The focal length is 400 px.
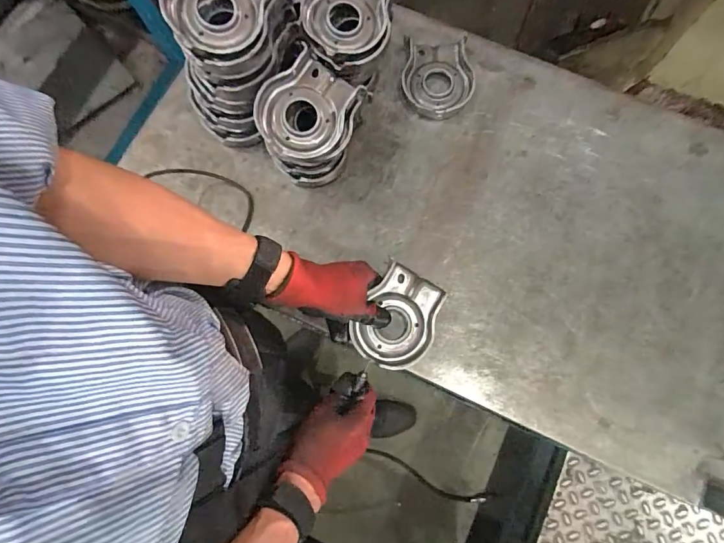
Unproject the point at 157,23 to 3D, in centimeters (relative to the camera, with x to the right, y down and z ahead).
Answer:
(-58.6, -71.7, 121.2)

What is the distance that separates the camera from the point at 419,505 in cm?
111.5

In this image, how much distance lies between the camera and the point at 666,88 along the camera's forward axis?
582 mm

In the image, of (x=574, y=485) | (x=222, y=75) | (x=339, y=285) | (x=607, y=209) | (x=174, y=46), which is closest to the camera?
(x=339, y=285)

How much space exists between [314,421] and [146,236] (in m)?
0.256

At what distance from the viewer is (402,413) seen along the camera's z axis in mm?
1175

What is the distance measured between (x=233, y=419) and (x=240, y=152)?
1.308ft

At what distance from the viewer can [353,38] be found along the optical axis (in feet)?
1.665

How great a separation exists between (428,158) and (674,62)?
0.379m

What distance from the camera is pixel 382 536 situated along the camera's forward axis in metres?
1.111

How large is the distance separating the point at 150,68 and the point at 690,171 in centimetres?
152.9

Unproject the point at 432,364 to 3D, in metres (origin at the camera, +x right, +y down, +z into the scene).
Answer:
(0.090, 0.117, 0.490)

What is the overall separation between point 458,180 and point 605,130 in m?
0.231

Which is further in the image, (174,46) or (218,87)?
(174,46)

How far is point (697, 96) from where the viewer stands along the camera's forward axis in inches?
22.54

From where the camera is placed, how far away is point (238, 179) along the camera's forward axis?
576 mm

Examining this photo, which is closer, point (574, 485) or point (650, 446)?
point (650, 446)

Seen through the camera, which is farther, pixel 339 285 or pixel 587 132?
pixel 587 132

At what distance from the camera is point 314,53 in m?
0.504

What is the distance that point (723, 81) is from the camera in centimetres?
53.8

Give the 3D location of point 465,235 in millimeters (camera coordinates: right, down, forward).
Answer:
(142, -49, 531)

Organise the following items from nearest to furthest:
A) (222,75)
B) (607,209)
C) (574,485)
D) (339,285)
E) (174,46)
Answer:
(339,285), (222,75), (607,209), (574,485), (174,46)

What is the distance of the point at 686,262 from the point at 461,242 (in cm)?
30.3
